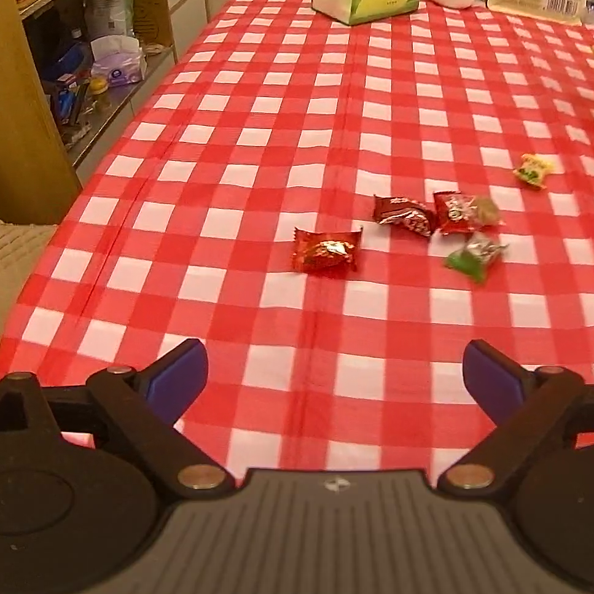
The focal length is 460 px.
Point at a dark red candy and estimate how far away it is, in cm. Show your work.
Location: (402, 215)
Edge pixels: (374, 205), (435, 224)
Apparent size = sqrt((435 - 374)**2 + (224 - 205)**2) = 64 px
Real size ~ 4.8 cm
Depth = focal length * real size / apparent size = 460 * 4.8 / 64 = 34.5 cm
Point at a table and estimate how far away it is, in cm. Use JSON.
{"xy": [287, 104], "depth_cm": 45.4}
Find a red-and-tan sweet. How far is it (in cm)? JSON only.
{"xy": [465, 212], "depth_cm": 33.0}
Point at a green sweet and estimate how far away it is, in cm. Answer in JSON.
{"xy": [476, 255], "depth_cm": 30.7}
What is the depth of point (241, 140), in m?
0.41
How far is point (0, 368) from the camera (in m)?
0.25
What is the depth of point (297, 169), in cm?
38.0
